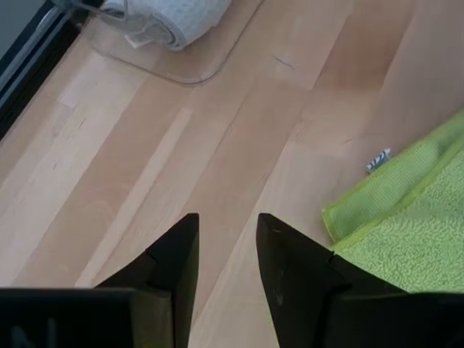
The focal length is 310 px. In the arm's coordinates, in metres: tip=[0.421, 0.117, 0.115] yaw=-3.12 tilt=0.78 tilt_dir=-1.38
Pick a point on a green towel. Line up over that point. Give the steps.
Green towel: pixel (416, 223)
Where the gripper would land: (244, 273)
Offset right in the image ~ 0.116 m
Offset up in the image ~ 0.029 m
Image right, in the arm's axes = (cos(yaw), sin(yaw)) = (cos(-3.12), sin(-3.12)) = (-1.000, -0.022)
Image up, in the arm's axes = (-sin(yaw), cos(yaw)) = (0.022, -1.000)
Move = offset right * image right + offset up * image up = 0.116 * (-1.000, -0.022) + 0.029 * (0.022, -1.000) = (-0.115, -0.032) m
Goal = tip + move = (0.421, 0.117) + (-0.115, -0.032) = (0.306, 0.085) m
Length of the move = sqrt((-0.115)**2 + (-0.032)**2) = 0.119 m
Already lined up (within 0.02 m)? 0.119 >= 0.02, so no
